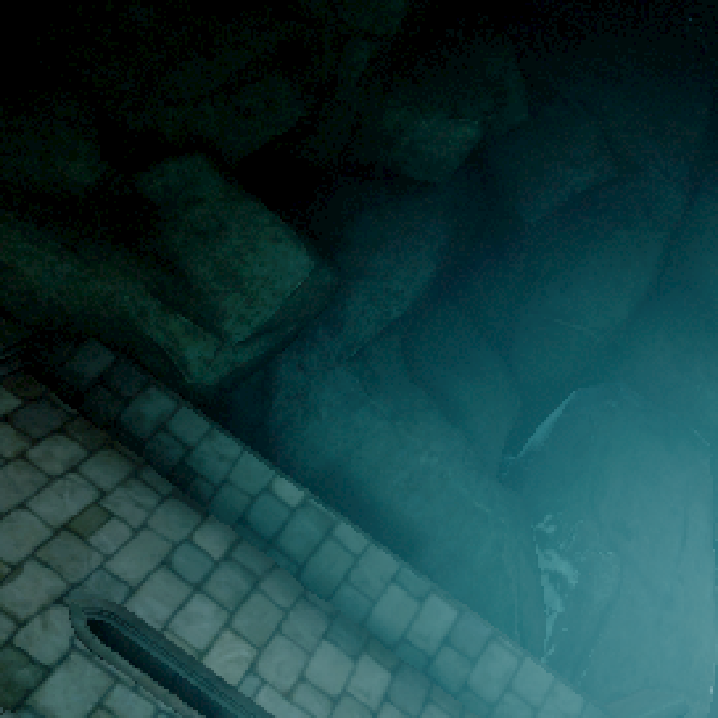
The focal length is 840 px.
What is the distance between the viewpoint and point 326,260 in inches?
329

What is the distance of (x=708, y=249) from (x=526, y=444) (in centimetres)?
475

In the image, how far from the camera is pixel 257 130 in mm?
8193

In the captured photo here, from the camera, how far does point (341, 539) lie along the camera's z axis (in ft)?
25.3

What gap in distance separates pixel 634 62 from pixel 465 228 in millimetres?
4172

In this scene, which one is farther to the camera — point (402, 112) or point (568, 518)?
point (568, 518)

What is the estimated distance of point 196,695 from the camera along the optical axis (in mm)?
6577

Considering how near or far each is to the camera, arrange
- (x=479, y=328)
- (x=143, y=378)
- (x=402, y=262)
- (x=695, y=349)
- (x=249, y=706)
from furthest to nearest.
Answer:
(x=695, y=349), (x=479, y=328), (x=402, y=262), (x=143, y=378), (x=249, y=706)

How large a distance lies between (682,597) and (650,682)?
1.34 meters

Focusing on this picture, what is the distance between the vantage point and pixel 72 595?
660 centimetres

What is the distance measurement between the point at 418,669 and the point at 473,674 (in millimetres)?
471

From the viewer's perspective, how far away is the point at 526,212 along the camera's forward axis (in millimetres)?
12150

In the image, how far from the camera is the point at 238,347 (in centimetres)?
804

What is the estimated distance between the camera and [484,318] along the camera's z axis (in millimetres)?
12700

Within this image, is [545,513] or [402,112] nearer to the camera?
[402,112]

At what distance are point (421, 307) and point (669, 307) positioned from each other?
593cm

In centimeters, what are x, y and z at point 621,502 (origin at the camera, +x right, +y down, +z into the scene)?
(381, 207, 1208)

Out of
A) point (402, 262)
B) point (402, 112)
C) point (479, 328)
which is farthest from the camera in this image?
point (479, 328)

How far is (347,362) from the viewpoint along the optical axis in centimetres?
906

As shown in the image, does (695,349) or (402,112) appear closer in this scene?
(402,112)

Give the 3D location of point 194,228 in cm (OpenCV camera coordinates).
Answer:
(-141, -122, 805)

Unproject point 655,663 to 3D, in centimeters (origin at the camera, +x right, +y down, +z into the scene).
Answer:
(383, 387, 1089)

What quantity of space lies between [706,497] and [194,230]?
9.38 m
